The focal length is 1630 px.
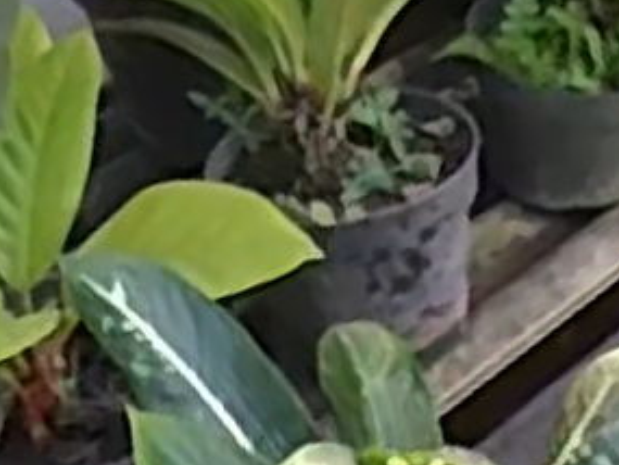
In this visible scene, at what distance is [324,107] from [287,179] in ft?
0.248

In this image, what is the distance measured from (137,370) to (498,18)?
57.4cm

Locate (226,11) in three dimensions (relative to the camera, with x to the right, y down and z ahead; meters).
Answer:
(-0.055, -0.147, 1.102)

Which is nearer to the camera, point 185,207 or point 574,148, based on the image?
point 185,207

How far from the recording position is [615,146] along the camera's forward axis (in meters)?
1.272

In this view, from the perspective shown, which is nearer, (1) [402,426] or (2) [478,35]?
(1) [402,426]

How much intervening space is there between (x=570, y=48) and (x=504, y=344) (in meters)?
0.230

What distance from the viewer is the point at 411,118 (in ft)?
3.807

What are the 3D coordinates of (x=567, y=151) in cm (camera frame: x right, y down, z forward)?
(20.2, -6.4, 127.3)

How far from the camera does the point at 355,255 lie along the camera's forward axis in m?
1.083

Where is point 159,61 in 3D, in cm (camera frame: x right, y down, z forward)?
(-12.2, -13.9, 134.8)

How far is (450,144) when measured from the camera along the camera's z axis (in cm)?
114.1

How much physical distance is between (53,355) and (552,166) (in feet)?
1.625

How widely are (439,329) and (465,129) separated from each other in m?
0.142

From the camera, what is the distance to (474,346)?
119.1cm

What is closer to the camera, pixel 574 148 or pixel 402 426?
pixel 402 426

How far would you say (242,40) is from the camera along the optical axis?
110.9 cm

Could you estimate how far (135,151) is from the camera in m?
1.379

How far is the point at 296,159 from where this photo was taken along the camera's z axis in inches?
44.79

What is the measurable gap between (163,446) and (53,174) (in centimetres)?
26.2

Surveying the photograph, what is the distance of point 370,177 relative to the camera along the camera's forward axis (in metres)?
1.127
